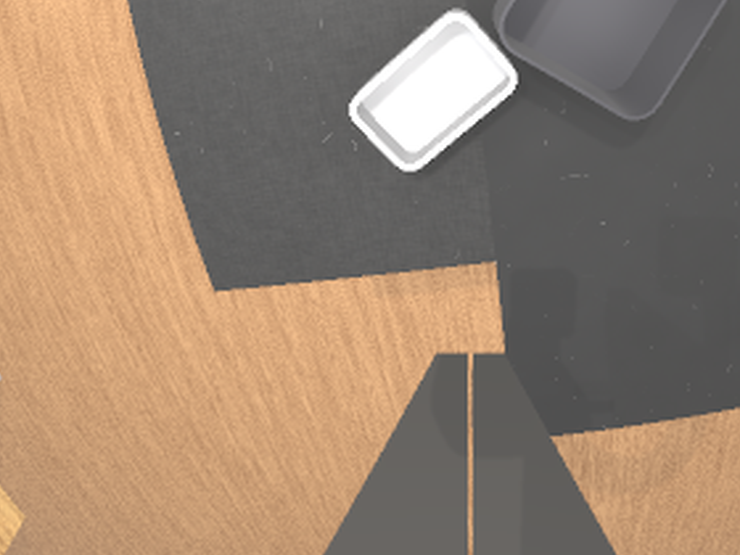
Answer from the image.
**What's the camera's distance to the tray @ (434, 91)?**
0.346 metres.

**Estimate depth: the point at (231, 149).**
0.390 metres.

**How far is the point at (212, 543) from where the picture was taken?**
1.941 metres.

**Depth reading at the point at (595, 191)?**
0.367 metres.

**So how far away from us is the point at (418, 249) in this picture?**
0.409 metres.

